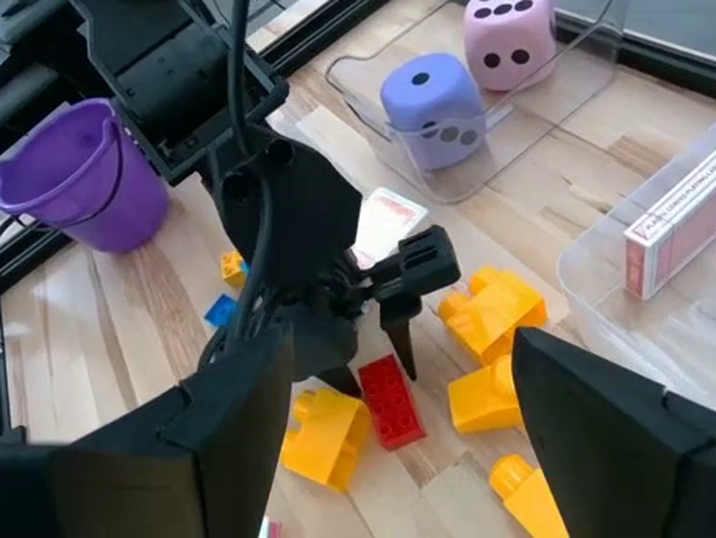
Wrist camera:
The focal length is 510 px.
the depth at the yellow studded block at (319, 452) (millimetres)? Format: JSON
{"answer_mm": 362}

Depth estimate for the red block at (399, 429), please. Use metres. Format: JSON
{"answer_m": 0.366}

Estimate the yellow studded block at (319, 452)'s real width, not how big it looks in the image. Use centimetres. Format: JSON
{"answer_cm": 4.7}

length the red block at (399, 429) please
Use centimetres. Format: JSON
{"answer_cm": 6.4}

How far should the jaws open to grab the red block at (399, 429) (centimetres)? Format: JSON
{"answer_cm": 3.2}

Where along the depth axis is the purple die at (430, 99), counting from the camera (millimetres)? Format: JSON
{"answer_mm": 450}

